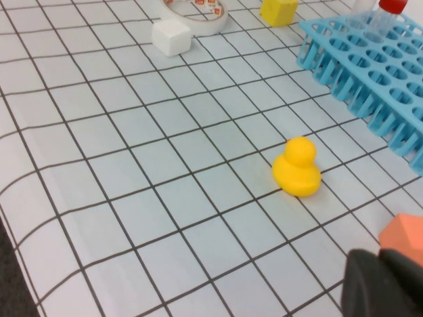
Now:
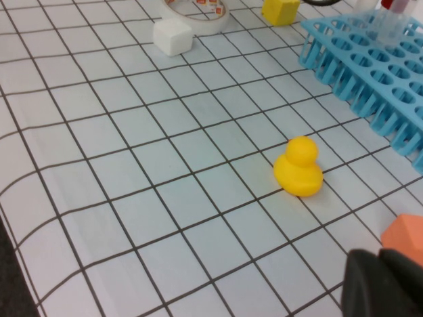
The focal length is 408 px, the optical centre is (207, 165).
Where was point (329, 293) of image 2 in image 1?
[328, 292]
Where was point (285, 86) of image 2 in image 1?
[283, 86]
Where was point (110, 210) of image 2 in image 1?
[110, 210]
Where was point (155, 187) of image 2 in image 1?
[154, 187]
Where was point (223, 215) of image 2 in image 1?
[221, 214]
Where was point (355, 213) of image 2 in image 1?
[353, 212]
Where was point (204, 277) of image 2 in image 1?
[203, 276]
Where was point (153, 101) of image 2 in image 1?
[153, 101]
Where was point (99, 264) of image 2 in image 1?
[99, 264]
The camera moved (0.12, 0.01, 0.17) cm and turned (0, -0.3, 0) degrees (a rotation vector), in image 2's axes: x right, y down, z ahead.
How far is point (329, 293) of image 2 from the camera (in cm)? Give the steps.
Match in image 1: (328, 292)
Lens distortion: small
With the camera's turn undone = (328, 292) rotated by (0, 0.3, 0) degrees = (330, 292)
Shift in x = 330 - 329 = 1 px, too small to triangulate
Depth by eye ≈ 32.9 cm
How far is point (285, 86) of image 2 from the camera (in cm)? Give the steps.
Match in image 1: (283, 86)
Lens distortion: small
With the camera's turn undone = (283, 86) rotated by (0, 0.3, 0) degrees = (285, 86)
Shift in x = 285 - 285 = 0 px, too small to triangulate
Depth by eye ≈ 50.2 cm
